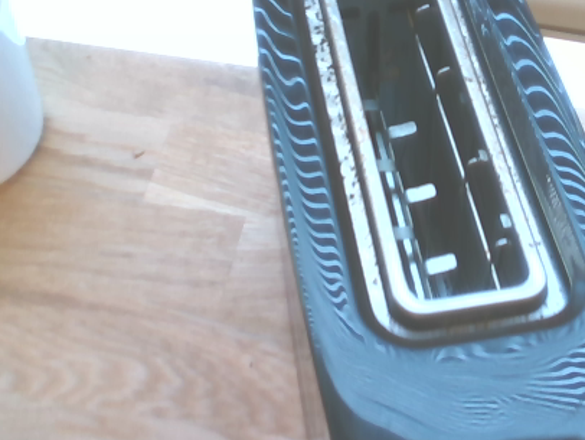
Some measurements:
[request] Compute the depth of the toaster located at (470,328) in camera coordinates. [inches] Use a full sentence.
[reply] Along the camera's viewing axis, the toaster located at (470,328) is 8.2 in out.
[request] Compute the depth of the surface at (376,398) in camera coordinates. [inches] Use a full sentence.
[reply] Along the camera's viewing axis, the surface at (376,398) is 7.9 in out.
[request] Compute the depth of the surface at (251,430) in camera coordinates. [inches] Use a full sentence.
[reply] Along the camera's viewing axis, the surface at (251,430) is 14.6 in out.
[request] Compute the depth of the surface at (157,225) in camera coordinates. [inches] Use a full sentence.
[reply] Along the camera's viewing axis, the surface at (157,225) is 16.9 in out.
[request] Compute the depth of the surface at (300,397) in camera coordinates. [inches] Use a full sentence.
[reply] Along the camera's viewing axis, the surface at (300,397) is 14.9 in out.
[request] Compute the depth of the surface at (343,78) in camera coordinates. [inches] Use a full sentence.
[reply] Along the camera's viewing axis, the surface at (343,78) is 10.1 in out.
